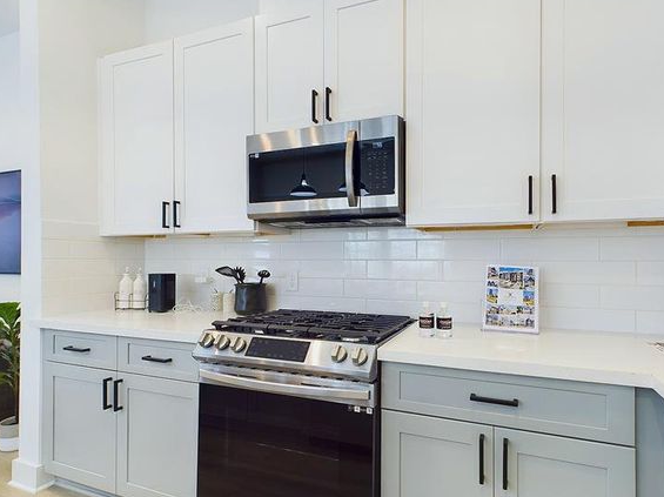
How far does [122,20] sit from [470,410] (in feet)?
10.4

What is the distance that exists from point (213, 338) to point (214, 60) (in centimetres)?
147

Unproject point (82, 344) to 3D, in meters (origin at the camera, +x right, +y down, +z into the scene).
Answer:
(-1.25, 0.49, 2.32)

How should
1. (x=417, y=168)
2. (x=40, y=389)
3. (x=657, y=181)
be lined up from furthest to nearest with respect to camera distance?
(x=40, y=389) > (x=417, y=168) > (x=657, y=181)

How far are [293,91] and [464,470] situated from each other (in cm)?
178

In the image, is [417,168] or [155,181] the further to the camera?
[155,181]

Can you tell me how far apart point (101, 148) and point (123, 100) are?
13.1 inches

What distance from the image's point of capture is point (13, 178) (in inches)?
146

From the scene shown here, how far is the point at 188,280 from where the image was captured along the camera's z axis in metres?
2.88

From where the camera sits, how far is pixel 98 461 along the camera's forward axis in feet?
7.45

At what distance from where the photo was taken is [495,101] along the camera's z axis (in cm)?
170

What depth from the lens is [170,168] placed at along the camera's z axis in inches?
99.3

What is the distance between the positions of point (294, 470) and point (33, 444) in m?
1.74

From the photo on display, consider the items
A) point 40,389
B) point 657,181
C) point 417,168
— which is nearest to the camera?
point 657,181

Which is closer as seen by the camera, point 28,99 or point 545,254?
point 545,254

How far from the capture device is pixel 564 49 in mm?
1585

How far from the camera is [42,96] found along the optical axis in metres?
2.54

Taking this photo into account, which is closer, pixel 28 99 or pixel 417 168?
pixel 417 168

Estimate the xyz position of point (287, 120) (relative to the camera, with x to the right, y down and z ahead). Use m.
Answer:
(-0.21, -0.62, 2.14)

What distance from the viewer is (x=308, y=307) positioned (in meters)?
2.46

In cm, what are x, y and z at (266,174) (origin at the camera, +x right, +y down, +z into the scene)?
(-31, -36, 215)

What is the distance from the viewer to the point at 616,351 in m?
1.42

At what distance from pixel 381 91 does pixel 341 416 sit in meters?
1.36
